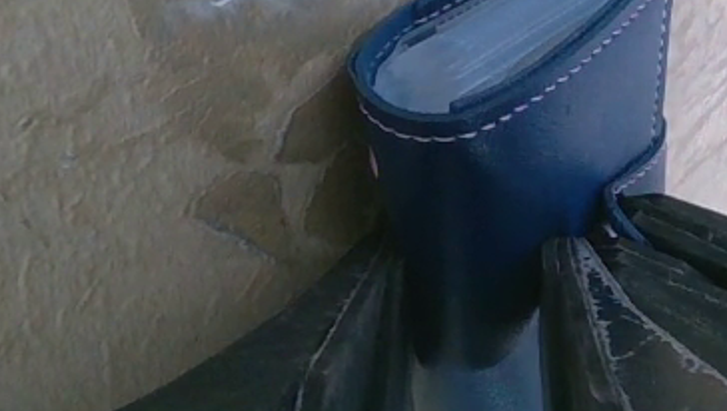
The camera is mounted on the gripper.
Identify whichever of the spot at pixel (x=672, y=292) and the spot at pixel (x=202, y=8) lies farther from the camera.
the spot at pixel (x=672, y=292)
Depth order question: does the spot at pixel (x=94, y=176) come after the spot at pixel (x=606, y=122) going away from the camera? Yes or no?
no
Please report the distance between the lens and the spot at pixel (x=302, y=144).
13.3 centimetres
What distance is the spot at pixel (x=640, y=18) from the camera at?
14.2 centimetres
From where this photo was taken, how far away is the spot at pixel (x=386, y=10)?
13.5 centimetres
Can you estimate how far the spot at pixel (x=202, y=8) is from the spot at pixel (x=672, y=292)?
8.3 centimetres
